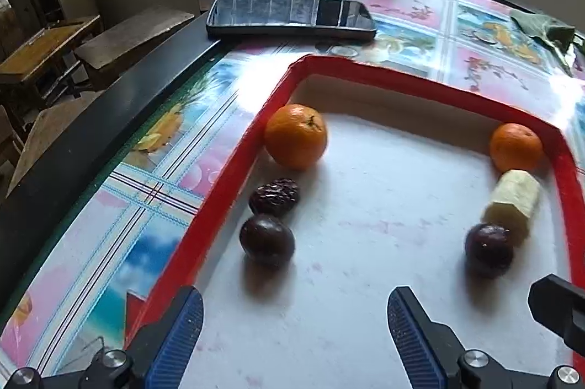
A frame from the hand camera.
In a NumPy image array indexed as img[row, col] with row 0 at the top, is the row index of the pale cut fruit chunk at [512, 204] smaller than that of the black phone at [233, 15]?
no
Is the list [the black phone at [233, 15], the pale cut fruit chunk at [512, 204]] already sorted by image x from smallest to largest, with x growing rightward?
yes
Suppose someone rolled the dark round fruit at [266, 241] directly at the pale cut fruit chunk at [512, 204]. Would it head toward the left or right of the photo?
right
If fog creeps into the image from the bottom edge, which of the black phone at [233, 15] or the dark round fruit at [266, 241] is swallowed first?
the dark round fruit
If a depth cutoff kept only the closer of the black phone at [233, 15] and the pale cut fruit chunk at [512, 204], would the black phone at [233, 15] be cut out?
yes
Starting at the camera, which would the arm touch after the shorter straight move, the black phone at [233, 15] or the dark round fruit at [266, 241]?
the dark round fruit
